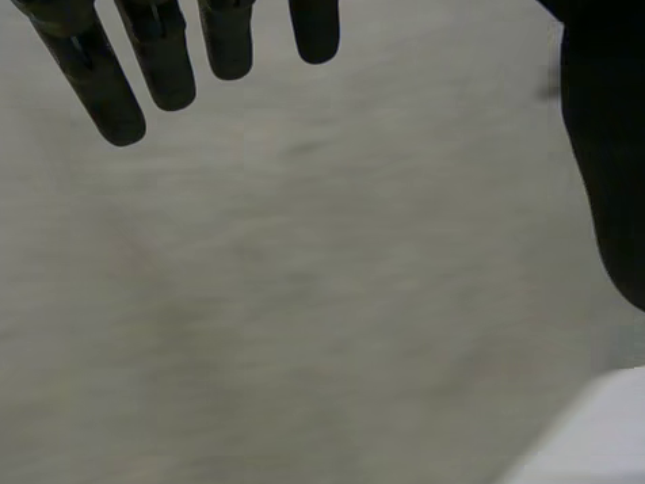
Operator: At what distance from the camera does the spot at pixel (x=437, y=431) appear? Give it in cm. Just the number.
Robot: 72.9
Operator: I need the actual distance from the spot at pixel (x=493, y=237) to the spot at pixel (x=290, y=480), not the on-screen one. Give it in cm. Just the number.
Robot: 52.3
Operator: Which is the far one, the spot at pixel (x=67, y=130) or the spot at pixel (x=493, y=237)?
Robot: spot at pixel (x=493, y=237)
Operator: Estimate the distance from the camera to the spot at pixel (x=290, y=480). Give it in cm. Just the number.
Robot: 61.6
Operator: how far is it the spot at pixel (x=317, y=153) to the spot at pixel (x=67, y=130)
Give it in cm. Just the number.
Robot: 33.3
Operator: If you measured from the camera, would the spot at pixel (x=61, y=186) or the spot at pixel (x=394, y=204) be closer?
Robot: spot at pixel (x=61, y=186)
